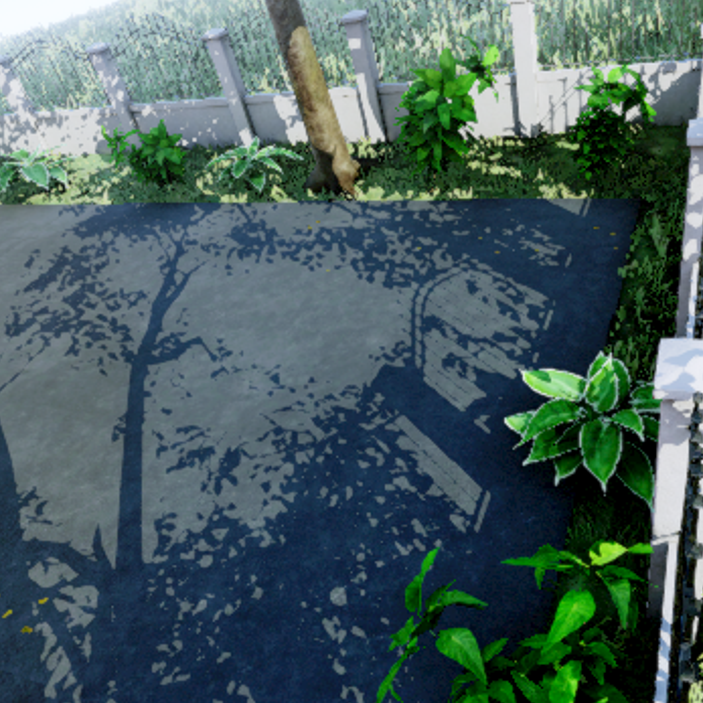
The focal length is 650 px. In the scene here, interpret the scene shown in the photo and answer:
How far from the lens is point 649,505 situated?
5.19 metres

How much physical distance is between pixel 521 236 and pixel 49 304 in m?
7.94

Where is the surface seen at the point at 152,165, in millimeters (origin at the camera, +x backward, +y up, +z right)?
(-14020, 3748, -3888)

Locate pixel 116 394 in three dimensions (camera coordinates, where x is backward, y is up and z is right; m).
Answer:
(-9.06, -0.58, -3.02)

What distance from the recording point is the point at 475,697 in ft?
11.5

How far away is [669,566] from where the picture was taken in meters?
3.70

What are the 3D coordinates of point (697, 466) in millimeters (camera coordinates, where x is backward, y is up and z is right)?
(-2183, -417, 1260)

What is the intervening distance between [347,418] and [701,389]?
15.8ft

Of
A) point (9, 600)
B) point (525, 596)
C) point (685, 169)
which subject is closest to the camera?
point (525, 596)

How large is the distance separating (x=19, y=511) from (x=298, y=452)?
10.4 feet

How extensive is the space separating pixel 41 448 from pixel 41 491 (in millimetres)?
818

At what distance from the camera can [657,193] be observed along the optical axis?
960 cm

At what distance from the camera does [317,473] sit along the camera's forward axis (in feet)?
22.6

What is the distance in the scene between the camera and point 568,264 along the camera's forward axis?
8.89m

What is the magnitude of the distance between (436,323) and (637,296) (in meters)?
2.57

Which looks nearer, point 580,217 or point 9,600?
point 9,600

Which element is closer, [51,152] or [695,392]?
[695,392]

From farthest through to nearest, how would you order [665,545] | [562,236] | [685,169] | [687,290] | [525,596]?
[685,169], [562,236], [687,290], [525,596], [665,545]

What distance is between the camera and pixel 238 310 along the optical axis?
1007cm

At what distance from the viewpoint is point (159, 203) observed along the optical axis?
1455cm

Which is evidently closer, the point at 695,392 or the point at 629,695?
the point at 695,392

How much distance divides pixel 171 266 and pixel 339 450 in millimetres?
6173

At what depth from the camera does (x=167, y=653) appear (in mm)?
5653
